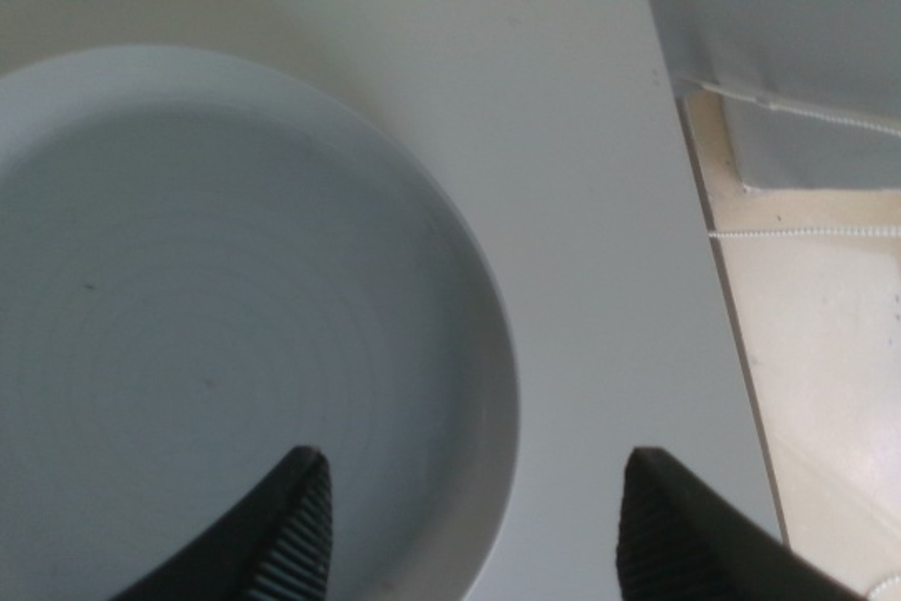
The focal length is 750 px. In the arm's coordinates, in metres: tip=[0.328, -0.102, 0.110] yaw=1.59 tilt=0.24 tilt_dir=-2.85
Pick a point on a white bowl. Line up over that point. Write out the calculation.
White bowl: pixel (157, 301)
Going straight down, the gripper lands at: (485, 370)
Offset right in the picture ≈ -0.093 m
Offset up in the picture ≈ 0.019 m
Picture right, in the arm's axes = (cos(yaw), sin(yaw)) = (cos(1.59), sin(1.59)) = (-0.019, 1.000)
Picture up, in the arm's axes = (-sin(yaw), cos(yaw)) = (-1.000, -0.019)
Move = offset right * picture right + offset up * picture up = -0.093 * (-0.019, 1.000) + 0.019 * (-1.000, -0.019) = (-0.017, -0.093) m
Goal = tip + move = (0.328, -0.102) + (-0.017, -0.093) = (0.311, -0.195) m
Length of the move = sqrt((-0.017)^2 + (-0.093)^2) = 0.095 m
Lined up before the move (within 0.02 m)? 0.095 >= 0.02, so no
